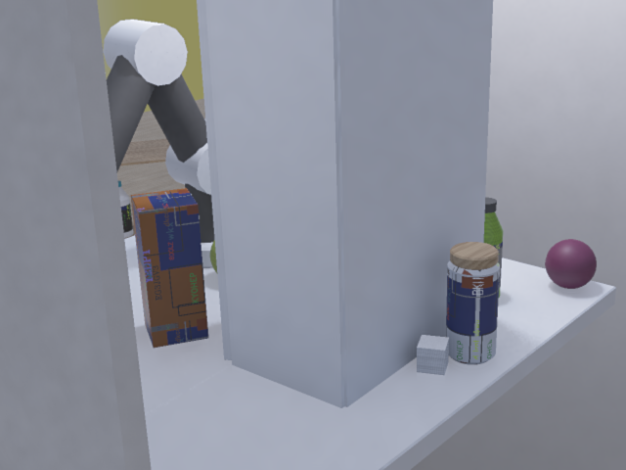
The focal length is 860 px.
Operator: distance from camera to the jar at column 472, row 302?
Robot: The image puts the jar at column 472, row 302 at a depth of 100.6 centimetres.
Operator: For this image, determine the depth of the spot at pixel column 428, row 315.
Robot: The camera sees the spot at pixel column 428, row 315 at a depth of 106.7 centimetres.
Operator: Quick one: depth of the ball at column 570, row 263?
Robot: The scene depth at the ball at column 570, row 263 is 119.8 centimetres.
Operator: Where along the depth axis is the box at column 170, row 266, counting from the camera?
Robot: The box at column 170, row 266 sits 108.0 centimetres from the camera.
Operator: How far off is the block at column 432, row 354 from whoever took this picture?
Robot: The image puts the block at column 432, row 354 at a depth of 101.5 centimetres.
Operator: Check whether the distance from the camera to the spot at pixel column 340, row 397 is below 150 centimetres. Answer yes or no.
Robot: yes
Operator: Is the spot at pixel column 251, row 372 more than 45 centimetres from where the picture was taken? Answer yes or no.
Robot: yes
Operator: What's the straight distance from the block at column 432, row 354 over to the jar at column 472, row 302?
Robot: In the real scene, the block at column 432, row 354 and the jar at column 472, row 302 are separated by 7.8 centimetres, point to point.
